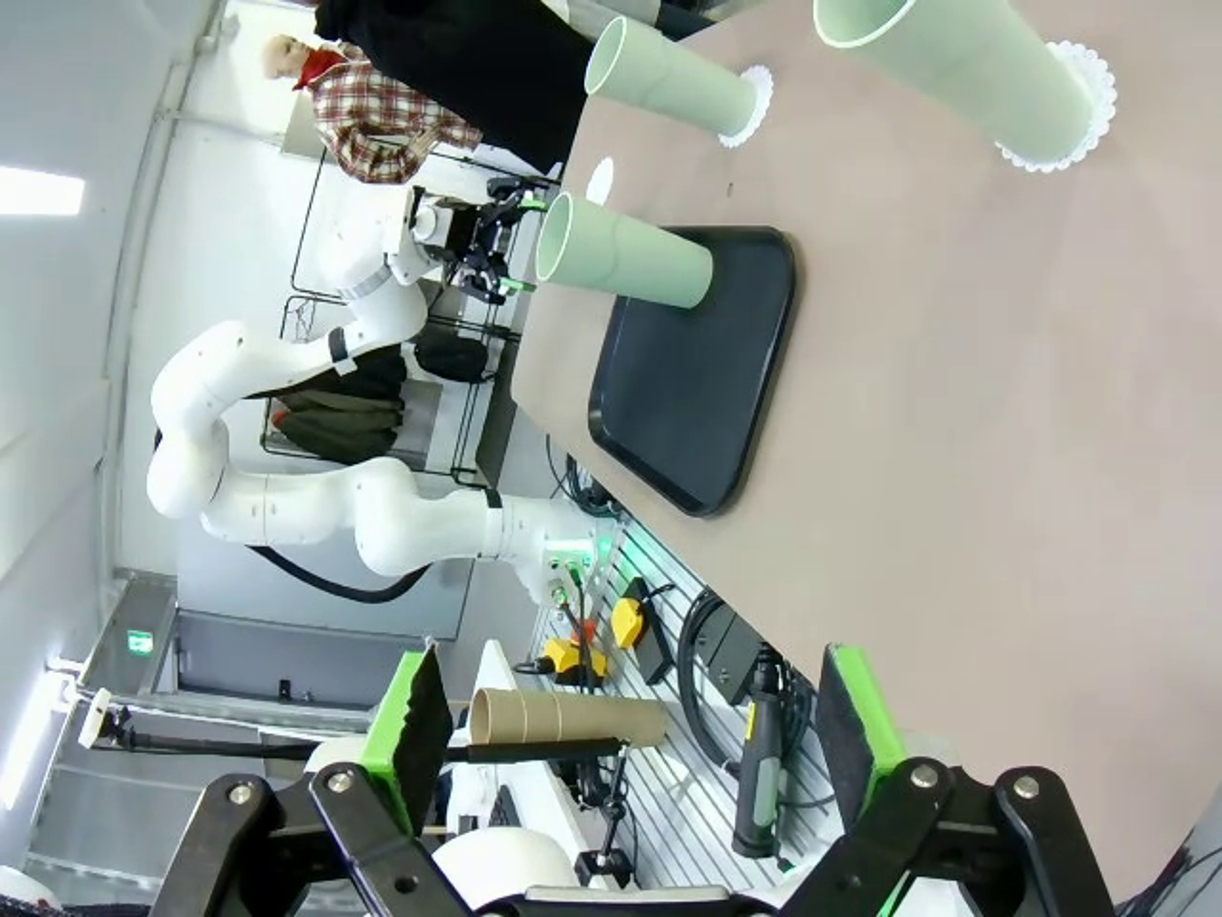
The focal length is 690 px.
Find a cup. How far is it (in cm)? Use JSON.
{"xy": [592, 247], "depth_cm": 58.9}
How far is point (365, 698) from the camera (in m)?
4.83
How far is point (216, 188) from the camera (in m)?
3.46
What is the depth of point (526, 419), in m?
4.01
